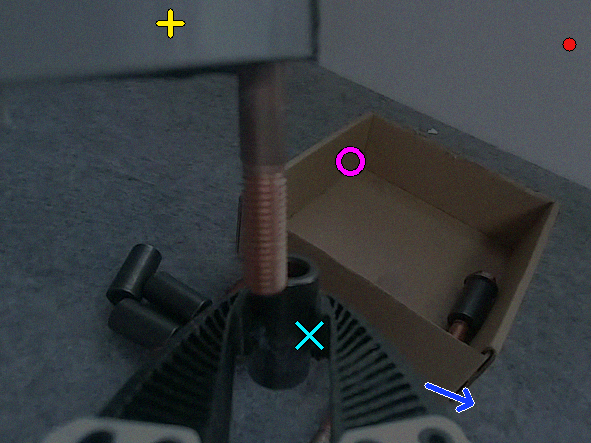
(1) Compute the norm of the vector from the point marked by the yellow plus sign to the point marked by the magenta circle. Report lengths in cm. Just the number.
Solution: 28.8
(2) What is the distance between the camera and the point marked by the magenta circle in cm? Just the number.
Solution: 33.8
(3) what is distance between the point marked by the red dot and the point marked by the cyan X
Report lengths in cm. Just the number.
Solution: 38.3
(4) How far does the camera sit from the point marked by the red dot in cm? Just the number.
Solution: 36.0
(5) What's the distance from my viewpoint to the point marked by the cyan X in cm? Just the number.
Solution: 11.4
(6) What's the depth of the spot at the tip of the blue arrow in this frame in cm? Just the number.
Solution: 22.0
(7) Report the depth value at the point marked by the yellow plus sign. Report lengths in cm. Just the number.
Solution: 5.6
